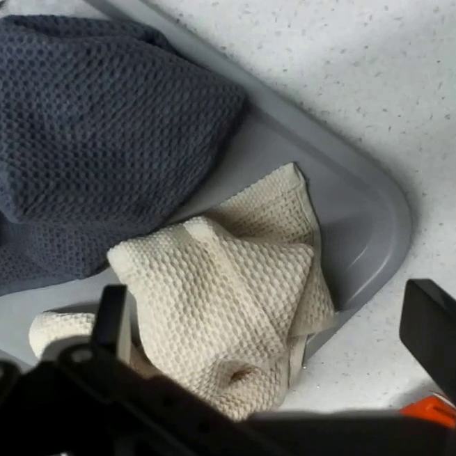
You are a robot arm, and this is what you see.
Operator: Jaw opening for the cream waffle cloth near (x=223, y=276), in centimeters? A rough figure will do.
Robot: 12 centimeters
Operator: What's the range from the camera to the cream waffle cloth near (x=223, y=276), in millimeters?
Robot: 311 millimeters
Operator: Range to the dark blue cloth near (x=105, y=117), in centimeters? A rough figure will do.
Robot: 27 centimeters
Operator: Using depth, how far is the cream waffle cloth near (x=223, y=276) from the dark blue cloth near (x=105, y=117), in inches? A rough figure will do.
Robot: 5 inches
